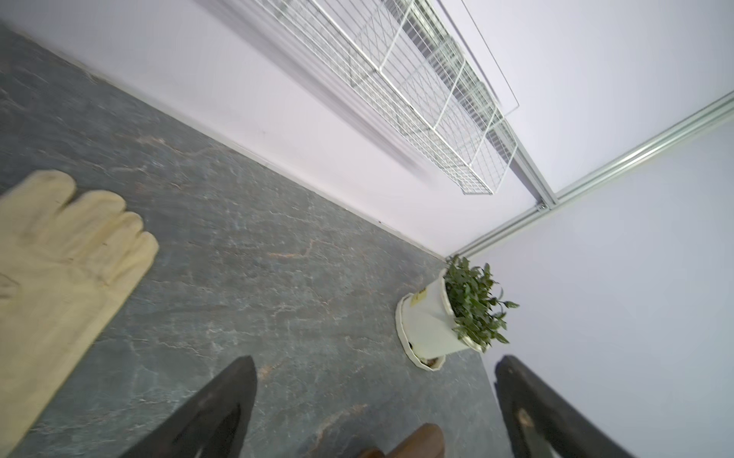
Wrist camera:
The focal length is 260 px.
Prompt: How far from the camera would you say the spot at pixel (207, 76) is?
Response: Approx. 43.3 cm.

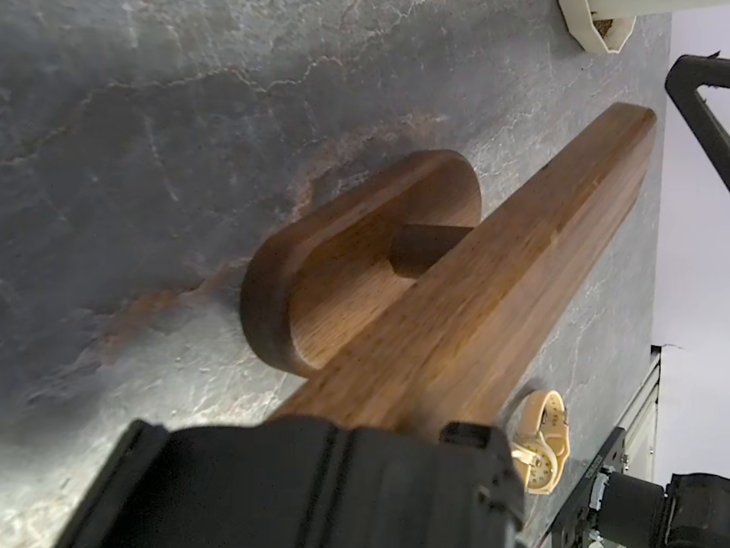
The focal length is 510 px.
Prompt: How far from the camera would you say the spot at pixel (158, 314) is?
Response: Approx. 15.5 cm.

